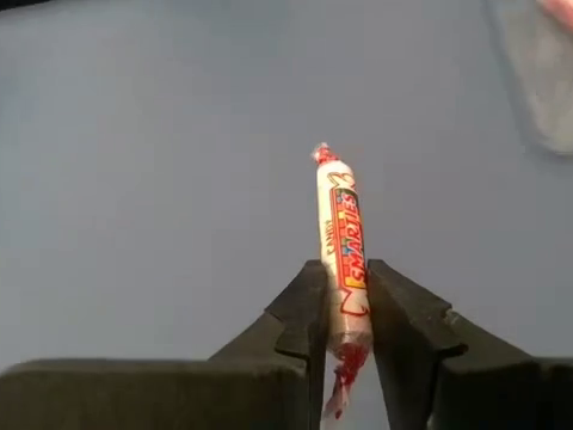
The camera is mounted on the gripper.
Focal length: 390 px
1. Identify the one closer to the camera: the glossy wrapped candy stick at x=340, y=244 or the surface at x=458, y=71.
the glossy wrapped candy stick at x=340, y=244
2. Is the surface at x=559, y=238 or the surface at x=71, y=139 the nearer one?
the surface at x=559, y=238
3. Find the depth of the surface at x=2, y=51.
approximately 313 millimetres
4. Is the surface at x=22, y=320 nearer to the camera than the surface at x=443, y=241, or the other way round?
the surface at x=443, y=241
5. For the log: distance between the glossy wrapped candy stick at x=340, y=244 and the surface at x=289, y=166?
approximately 101 millimetres
